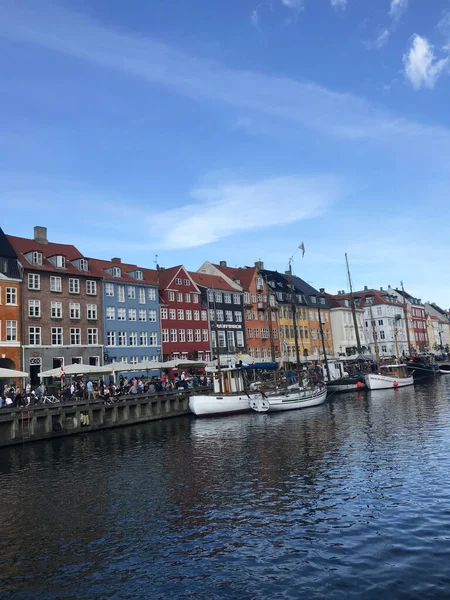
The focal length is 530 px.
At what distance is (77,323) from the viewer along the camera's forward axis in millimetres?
58719

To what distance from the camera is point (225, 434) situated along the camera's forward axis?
34.9m

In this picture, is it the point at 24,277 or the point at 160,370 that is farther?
the point at 160,370

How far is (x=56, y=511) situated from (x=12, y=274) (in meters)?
38.7

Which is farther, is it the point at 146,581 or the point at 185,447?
the point at 185,447

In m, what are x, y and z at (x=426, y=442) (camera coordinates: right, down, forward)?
(9.81, 6.94, 25.83)

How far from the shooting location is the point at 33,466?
2733 cm

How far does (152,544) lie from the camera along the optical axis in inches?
575

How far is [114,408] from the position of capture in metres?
43.2

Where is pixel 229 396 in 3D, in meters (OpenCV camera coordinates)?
(0.41, 8.77, 48.22)

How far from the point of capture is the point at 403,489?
1789cm

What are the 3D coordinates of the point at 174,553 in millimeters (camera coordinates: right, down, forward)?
(-1322, 6636, 13891)

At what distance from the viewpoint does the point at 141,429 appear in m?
41.5

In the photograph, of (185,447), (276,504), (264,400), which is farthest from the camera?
(264,400)

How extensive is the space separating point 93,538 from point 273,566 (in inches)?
227

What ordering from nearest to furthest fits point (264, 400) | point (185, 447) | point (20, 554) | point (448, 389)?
point (20, 554) → point (185, 447) → point (264, 400) → point (448, 389)

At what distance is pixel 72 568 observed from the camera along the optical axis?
524 inches

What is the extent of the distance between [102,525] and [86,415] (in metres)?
25.2

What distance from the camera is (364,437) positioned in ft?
96.1

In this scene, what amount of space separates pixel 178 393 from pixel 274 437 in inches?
784

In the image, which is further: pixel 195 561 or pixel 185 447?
pixel 185 447

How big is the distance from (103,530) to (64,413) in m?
23.9

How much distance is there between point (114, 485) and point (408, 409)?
27.8 m
